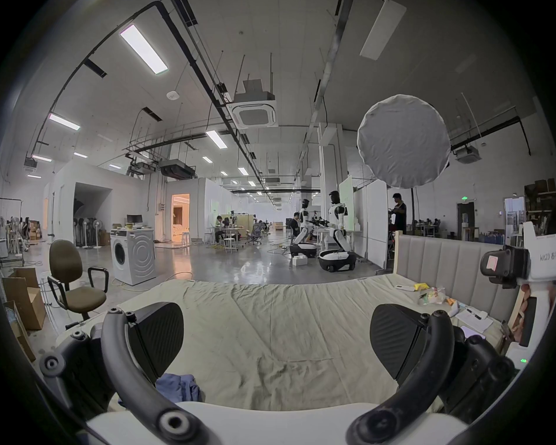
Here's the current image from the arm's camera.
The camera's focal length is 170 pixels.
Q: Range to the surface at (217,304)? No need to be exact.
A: The surface at (217,304) sits about 86 centimeters away.
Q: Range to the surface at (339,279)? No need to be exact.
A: The surface at (339,279) sits about 260 centimeters away.
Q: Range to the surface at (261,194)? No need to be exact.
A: The surface at (261,194) sits about 821 centimeters away.
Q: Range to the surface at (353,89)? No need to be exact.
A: The surface at (353,89) sits about 379 centimeters away.
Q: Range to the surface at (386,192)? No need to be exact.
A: The surface at (386,192) sits about 258 centimeters away.
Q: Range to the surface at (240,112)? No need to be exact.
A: The surface at (240,112) sits about 303 centimeters away.
